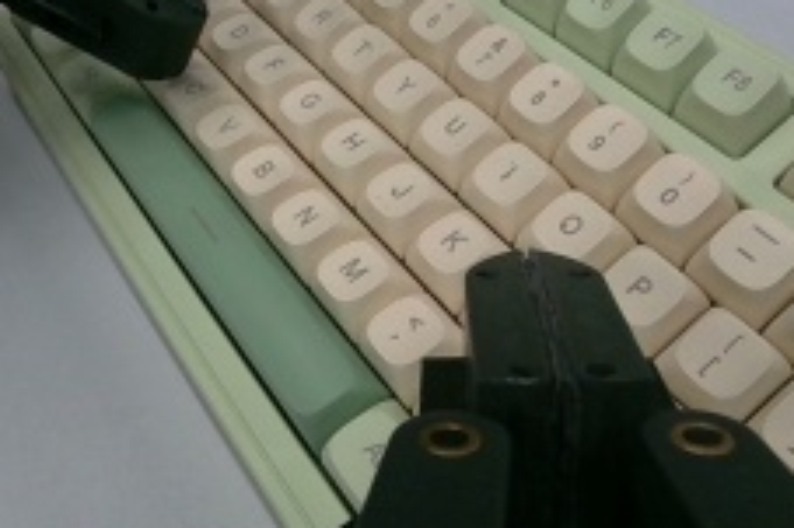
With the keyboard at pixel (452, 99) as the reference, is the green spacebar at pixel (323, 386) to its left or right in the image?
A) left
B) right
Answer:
A)
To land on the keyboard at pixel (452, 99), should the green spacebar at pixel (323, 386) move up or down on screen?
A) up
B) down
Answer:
A)
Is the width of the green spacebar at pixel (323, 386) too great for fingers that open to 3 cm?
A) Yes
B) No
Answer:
B)
